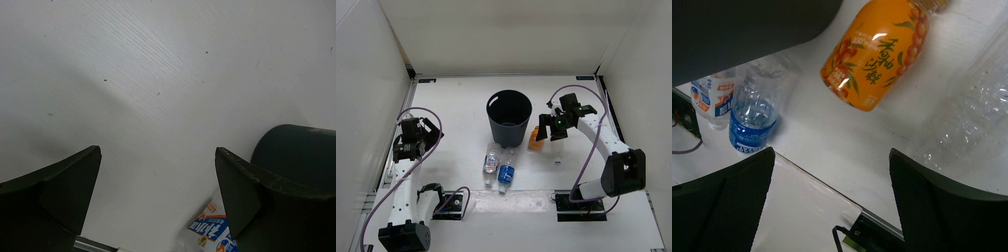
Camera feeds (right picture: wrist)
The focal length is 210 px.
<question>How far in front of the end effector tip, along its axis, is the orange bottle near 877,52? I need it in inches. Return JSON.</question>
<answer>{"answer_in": 2.3}</answer>
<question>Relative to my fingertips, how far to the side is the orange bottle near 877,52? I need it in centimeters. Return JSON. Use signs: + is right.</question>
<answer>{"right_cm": 3.3}</answer>
